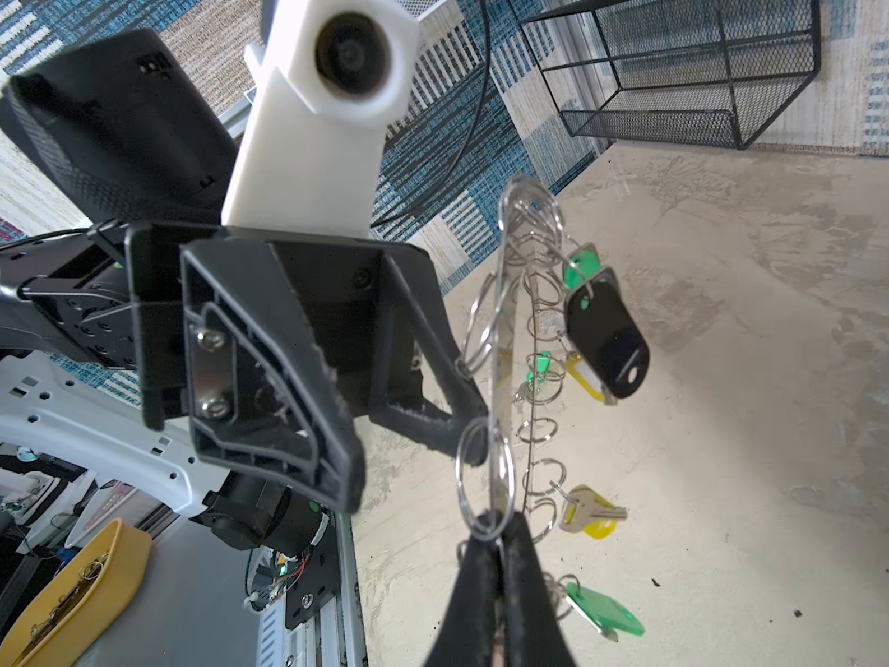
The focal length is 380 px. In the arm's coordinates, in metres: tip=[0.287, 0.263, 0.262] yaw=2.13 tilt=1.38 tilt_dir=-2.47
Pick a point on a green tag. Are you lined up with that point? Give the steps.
Green tag: at (599, 607)
Spot straight below the gripper: below the image
Gap right in the image: about -0.045 m
Gap up in the image: about 0.051 m
Image right, in the arm's axes = (cos(yaw), sin(yaw)) = (cos(2.13), sin(2.13)) = (-0.531, 0.848)
Image up, in the arm's axes = (-sin(yaw), cos(yaw)) = (-0.848, -0.531)
Move = gap right * image right + gap up * image up = -0.045 * (-0.531, 0.848) + 0.051 * (-0.848, -0.531) = (-0.019, -0.065) m
Target = tip + move = (0.287, 0.263) + (-0.019, -0.065) = (0.268, 0.198) m
Distance to move = sqrt((-0.019)^2 + (-0.065)^2) = 0.068 m
Lined up (within 0.02 m)? 0.068 >= 0.02, so no
